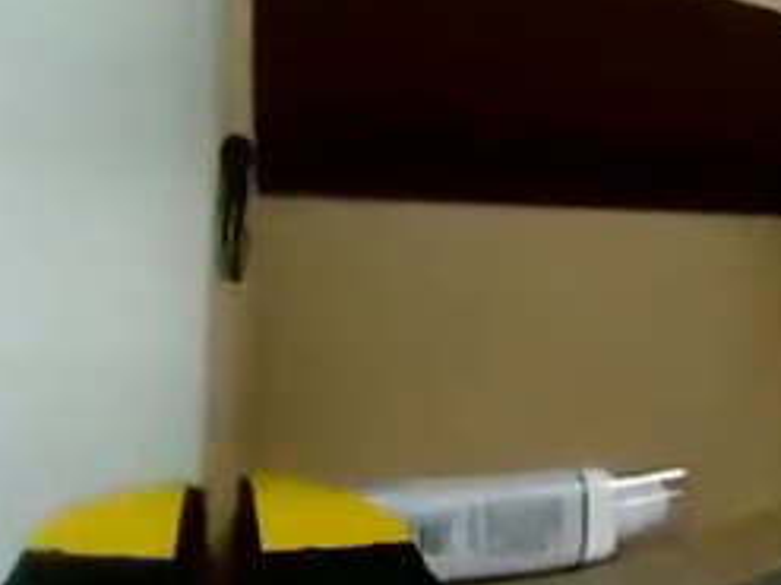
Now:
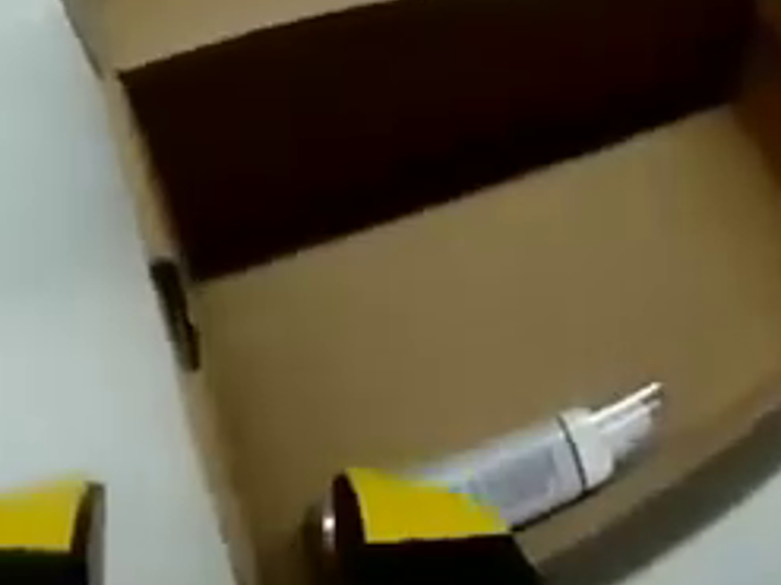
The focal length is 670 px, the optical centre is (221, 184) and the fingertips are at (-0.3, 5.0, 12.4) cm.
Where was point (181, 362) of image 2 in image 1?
[220, 265]
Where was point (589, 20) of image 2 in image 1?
[734, 72]
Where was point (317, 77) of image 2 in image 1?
[459, 12]
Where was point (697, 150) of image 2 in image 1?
[778, 254]
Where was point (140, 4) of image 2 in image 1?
out of view
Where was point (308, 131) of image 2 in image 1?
[427, 70]
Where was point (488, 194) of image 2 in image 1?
[572, 214]
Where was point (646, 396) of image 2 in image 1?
[669, 480]
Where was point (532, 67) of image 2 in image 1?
[662, 98]
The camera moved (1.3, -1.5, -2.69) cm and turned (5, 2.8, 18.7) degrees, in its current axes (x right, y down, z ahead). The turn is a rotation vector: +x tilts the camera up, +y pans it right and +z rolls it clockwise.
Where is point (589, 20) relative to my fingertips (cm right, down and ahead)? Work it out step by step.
Match in image 1: (734, 72)
Lens distortion: too large to triangulate
Depth ≈ 22.3 cm
Right of the camera ≈ 14.1 cm
Down from the camera ≈ -6.3 cm
Offset = (right, down, depth) − fingertips = (14.1, -6.3, 22.3) − (-0.3, 5.0, 12.4) = (14.4, -11.3, 9.9) cm
Would closing now pinch that exact spot? no
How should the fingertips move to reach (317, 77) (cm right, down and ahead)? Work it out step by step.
Match in image 1: (459, 12)
Lens distortion: too large to triangulate
Depth ≈ 21.1 cm
Right of the camera = (x − centre x) × depth / focal length = (317 − 221) × 21.1 / 670 = 3.0 cm
Down from the camera = (y − centre y) × depth / focal length = (77 − 184) × 21.1 / 670 = -3.4 cm
Offset = (right, down, depth) − fingertips = (3.0, -3.4, 21.1) − (-0.3, 5.0, 12.4) = (3.3, -8.4, 8.7) cm
Would closing now pinch that exact spot? no
